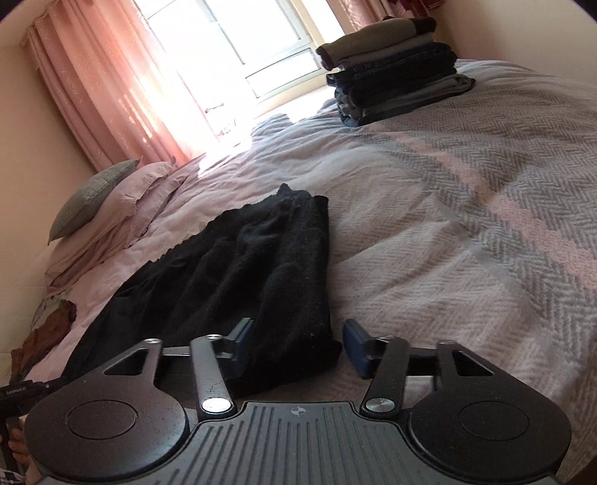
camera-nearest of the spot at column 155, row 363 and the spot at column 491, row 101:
The spot at column 155, row 363
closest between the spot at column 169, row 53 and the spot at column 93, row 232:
The spot at column 93, row 232
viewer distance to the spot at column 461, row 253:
7.2 inches
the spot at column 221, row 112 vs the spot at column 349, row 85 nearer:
The spot at column 349, row 85
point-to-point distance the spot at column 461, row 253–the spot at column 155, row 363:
7.9 inches
